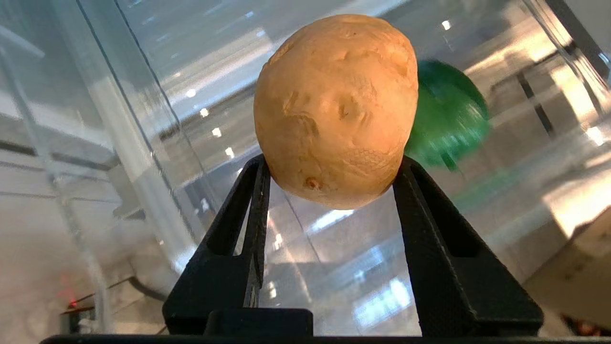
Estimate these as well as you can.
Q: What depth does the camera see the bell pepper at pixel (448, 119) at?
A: Estimated at 21.6 cm.
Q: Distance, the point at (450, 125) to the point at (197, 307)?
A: Around 20.7 cm, point to point.
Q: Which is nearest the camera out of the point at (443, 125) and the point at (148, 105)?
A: Closer: the point at (443, 125)
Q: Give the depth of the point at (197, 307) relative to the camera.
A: It's 6.2 cm away.
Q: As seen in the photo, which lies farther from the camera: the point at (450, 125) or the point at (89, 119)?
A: The point at (89, 119).
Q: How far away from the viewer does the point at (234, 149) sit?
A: I'd say 29.8 cm.
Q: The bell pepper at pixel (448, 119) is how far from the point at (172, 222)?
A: I'd say 21.8 cm.
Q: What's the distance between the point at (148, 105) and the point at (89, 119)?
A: 4.6 cm
